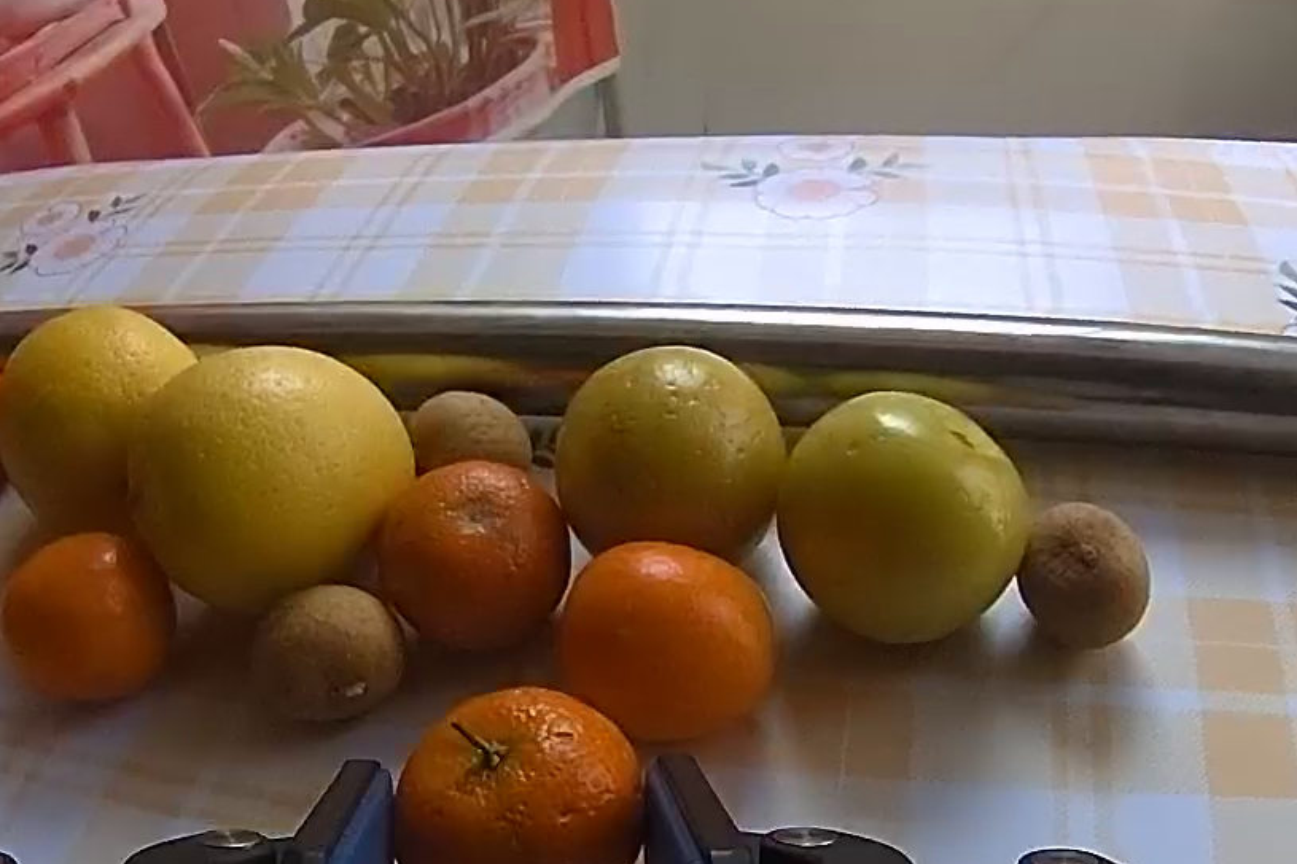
Question: If the kiwi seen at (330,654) rolls and bumps the tangerine seen at (666,640), does the tangerine seen at (666,640) get pushed left or right as the camera sees it?
Answer: right

Question: Packing a shelf left to right in the order shown in the photo, does the kiwi go in after or before the tangerine seen at (666,640)?
Answer: before

